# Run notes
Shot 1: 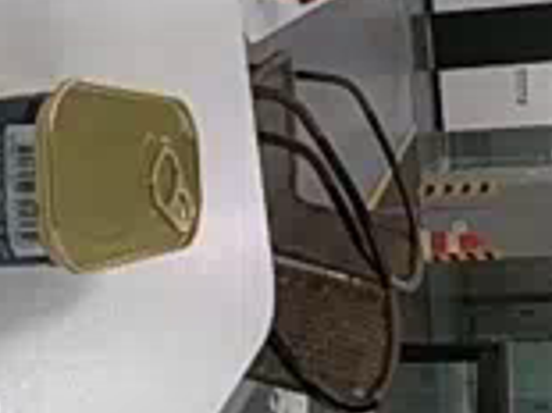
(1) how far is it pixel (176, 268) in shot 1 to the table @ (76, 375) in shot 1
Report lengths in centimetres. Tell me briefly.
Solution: They're about 10.3 centimeters apart.
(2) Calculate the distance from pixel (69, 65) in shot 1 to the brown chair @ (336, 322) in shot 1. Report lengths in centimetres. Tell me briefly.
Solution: About 121.1 centimeters, straight-line.
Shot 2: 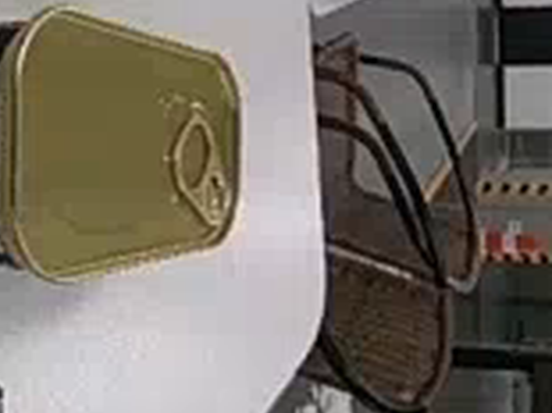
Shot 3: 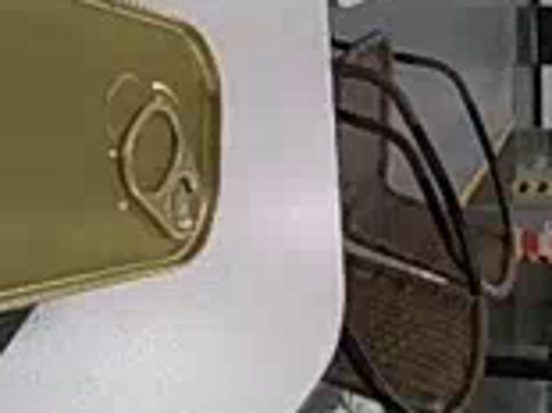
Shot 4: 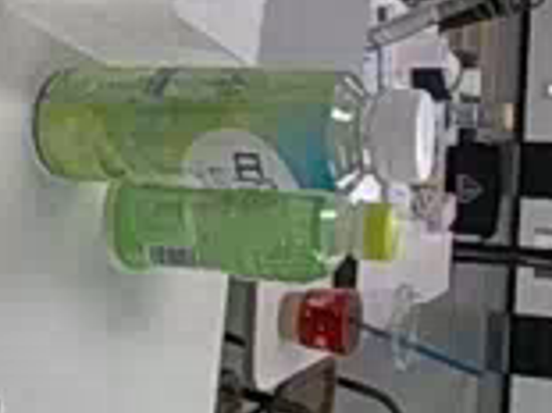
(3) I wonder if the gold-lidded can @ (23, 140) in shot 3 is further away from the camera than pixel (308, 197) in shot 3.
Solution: Nope
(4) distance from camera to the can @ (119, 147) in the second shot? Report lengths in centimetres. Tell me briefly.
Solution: It's about 18.6 centimeters away.
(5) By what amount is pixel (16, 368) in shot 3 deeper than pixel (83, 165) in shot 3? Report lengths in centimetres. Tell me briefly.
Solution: It's 5.8 centimeters farther away.
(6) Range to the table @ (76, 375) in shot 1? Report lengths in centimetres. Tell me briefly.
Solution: 32.1 centimeters, roughly.
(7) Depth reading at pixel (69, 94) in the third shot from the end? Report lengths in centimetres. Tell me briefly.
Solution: About 16.6 centimeters from the camera.
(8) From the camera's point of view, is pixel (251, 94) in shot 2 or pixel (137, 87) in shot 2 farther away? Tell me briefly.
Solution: Pixel (251, 94) in shot 2 is deeper.
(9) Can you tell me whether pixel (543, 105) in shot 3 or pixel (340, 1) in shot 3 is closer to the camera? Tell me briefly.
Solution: Pretty sure it's pixel (340, 1) in shot 3.
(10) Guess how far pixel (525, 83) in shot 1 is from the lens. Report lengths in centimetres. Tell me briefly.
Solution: 930.5 centimeters.
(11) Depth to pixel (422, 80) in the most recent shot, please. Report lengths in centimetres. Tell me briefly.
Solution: I'd estimate 145.6 centimeters.
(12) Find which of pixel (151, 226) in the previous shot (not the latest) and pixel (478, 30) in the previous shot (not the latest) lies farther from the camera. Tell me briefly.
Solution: That would be pixel (478, 30) in the previous shot (not the latest).
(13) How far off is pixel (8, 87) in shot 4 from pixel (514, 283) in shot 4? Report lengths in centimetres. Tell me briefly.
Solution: It comes to 952.6 centimeters.
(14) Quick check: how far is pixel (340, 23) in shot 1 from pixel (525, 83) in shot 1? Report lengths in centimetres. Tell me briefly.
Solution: Estimated: 472.6 centimeters.
